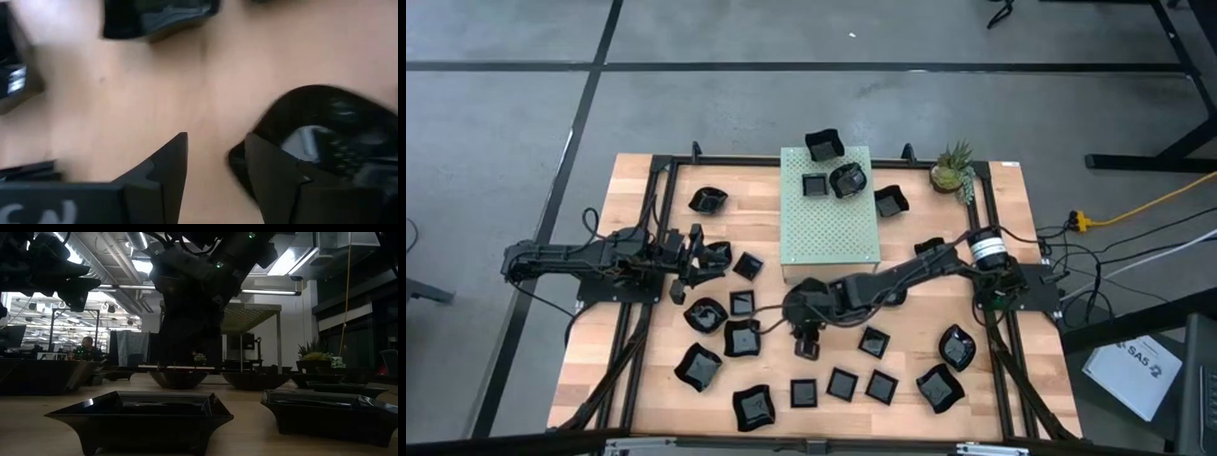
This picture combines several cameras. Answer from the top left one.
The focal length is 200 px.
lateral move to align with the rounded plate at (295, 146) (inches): right 2
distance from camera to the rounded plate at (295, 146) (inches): 5
